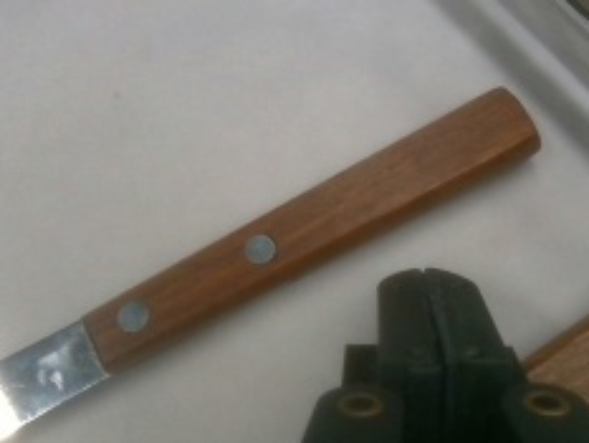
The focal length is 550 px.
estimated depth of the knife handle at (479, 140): 4.4 in.
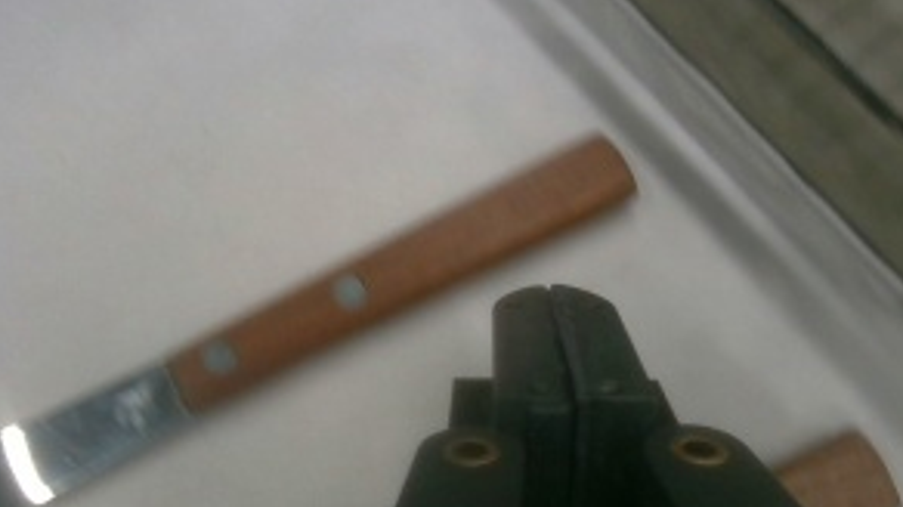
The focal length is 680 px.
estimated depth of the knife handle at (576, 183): 5.4 in.
